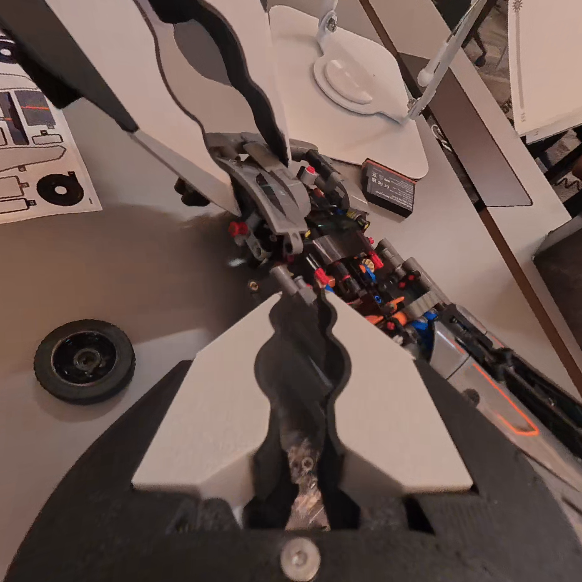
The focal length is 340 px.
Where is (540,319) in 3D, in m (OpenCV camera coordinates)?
(0.252, 0.032, 0.325)

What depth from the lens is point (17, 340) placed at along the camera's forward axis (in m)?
0.178

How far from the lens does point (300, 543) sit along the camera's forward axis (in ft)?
0.156

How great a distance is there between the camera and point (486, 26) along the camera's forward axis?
9.200 feet

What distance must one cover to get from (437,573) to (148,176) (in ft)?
0.893

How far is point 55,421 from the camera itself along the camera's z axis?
16.5 centimetres

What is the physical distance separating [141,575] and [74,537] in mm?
17

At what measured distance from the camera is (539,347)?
0.999 ft

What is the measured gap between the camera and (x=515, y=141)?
19.19 inches

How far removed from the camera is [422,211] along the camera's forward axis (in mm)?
343

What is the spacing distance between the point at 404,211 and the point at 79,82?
10.48 inches

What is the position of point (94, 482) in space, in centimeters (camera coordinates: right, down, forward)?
(-3.7, 3.6, 6.1)

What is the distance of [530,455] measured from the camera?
127mm

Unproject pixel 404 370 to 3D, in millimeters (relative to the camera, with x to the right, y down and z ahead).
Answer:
(31, 22, 88)

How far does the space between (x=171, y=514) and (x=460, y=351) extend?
0.462ft

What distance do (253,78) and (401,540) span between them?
0.180 meters

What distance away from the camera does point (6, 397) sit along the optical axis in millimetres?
164
